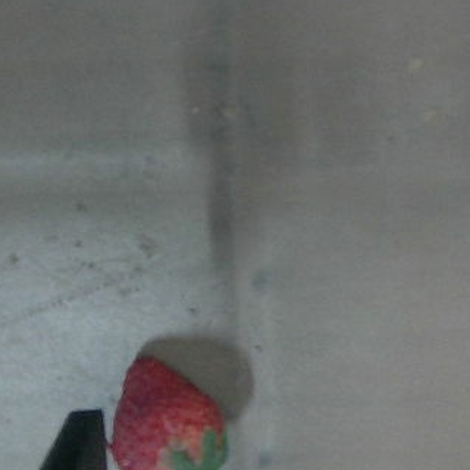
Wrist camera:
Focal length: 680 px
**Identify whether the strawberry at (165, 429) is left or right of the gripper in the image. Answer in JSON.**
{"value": "left"}

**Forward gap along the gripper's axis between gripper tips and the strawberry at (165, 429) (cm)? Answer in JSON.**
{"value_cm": 2.4}

